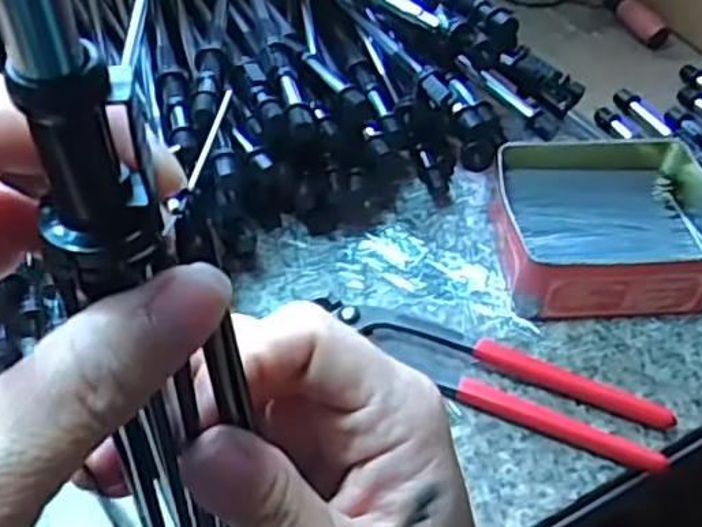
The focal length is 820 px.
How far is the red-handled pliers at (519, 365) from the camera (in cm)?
43.4
